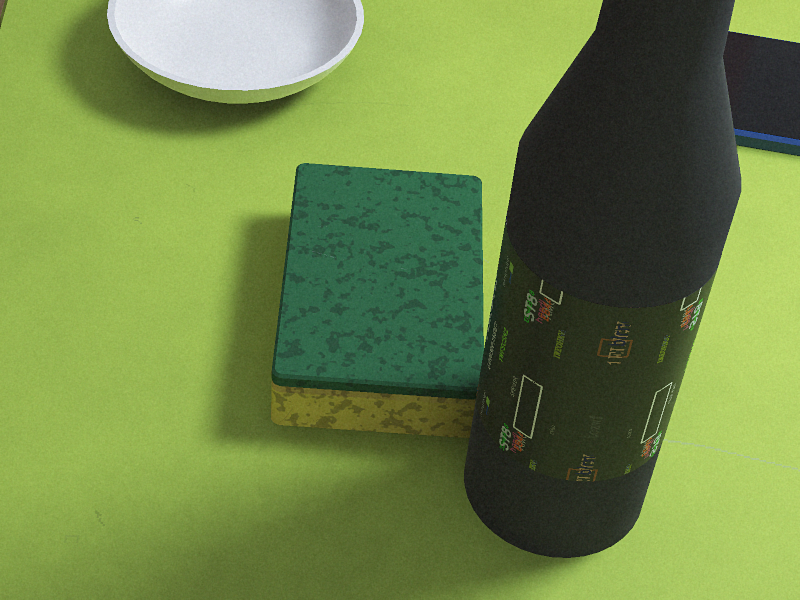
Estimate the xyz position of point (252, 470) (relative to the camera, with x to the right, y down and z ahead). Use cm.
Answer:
(-4.8, 5.6, 49.0)

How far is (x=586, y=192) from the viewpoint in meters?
0.374

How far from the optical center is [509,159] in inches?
23.98

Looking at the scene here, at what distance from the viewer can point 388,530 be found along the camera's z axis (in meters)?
0.477

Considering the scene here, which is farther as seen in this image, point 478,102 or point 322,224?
point 478,102

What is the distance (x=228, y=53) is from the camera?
639 mm

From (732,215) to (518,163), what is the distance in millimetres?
57

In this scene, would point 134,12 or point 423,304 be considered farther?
point 134,12

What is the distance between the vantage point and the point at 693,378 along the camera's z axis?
1.746 feet

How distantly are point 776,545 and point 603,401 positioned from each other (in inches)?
4.13

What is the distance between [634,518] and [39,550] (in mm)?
188

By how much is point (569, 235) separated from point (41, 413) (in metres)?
0.209

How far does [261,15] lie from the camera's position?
659 millimetres

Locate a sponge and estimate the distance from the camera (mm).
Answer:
[381,302], 510 mm

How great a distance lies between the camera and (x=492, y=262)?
566 mm

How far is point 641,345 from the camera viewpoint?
0.404 meters

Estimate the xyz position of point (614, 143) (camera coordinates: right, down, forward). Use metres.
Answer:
(0.053, -0.038, 0.366)

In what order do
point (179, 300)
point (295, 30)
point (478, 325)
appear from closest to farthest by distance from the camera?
point (478, 325)
point (179, 300)
point (295, 30)
